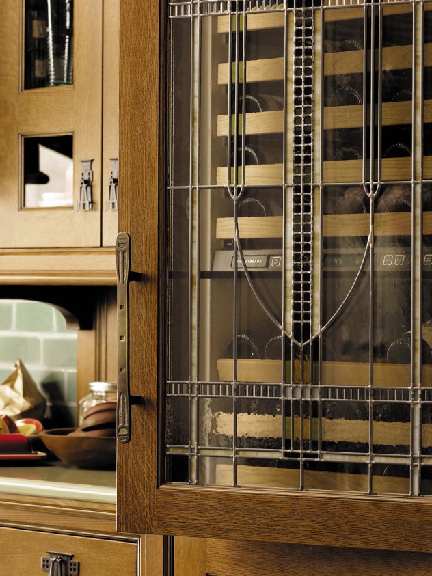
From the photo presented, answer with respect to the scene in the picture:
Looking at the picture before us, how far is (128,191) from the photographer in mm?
2294

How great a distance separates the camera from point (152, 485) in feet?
7.40

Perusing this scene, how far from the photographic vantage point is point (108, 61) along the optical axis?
9.90 ft

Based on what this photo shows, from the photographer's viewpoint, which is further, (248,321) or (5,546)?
(5,546)

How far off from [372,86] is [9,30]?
1276 mm

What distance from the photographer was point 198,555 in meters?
2.39

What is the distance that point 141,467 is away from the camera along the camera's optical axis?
89.2 inches

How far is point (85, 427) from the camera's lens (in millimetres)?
2955

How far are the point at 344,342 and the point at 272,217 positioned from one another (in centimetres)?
25

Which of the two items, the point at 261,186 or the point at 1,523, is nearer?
the point at 261,186

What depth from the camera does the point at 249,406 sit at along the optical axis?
229 centimetres

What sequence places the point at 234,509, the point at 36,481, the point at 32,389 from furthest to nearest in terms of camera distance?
the point at 32,389 > the point at 36,481 > the point at 234,509

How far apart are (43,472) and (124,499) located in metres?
0.60

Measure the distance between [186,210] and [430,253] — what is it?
17.0 inches

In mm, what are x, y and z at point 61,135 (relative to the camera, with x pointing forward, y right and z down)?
(3116, -365, -359)

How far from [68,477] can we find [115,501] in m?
0.26

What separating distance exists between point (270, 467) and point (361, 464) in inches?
6.4

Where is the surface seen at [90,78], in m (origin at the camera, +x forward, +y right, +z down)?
(3.05, -0.29, -0.48)

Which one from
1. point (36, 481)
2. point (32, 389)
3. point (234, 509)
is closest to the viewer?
point (234, 509)

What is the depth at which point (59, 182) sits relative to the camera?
3.13 meters

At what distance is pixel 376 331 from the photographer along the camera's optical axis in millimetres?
2198

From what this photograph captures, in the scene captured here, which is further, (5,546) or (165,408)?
(5,546)

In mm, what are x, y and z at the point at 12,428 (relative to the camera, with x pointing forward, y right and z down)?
(3217, -500, 346)
